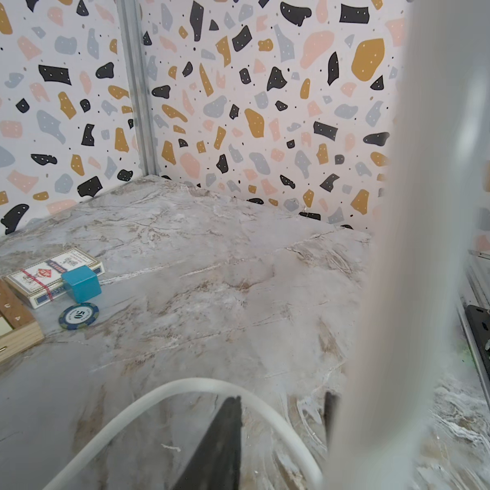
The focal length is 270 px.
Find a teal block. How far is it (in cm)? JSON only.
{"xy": [81, 283], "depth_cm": 34.2}
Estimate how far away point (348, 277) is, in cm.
47.3
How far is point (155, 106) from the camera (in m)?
0.661
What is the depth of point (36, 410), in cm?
24.8
